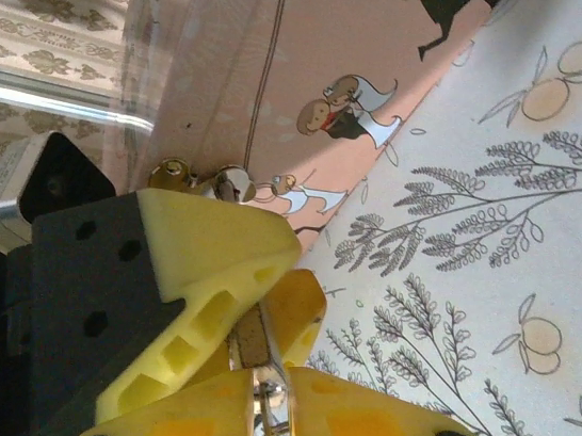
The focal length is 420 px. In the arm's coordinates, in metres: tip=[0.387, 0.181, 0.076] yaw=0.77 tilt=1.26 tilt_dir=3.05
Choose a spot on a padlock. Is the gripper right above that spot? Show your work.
Padlock: at (257, 345)
Spot straight below the gripper: (270, 388)
Offset right in the image ≈ -0.002 m
Offset up in the image ≈ 0.010 m
Image right, in the arm's axes = (cos(yaw), sin(yaw)) = (cos(0.77), sin(0.77)) = (0.718, 0.696)
Image up, in the arm's axes = (-sin(yaw), cos(yaw)) = (-0.696, 0.718)
Move = offset right * image right + offset up * image up = -0.002 * (0.718, 0.696) + 0.010 * (-0.696, 0.718) = (-0.008, 0.006) m
Target = tip + move = (0.387, 0.181) + (-0.008, 0.006) = (0.379, 0.187) m
Length of the move = sqrt((-0.008)^2 + 0.006^2) = 0.010 m
Lined up (within 0.02 m)? 0.010 < 0.02, so yes
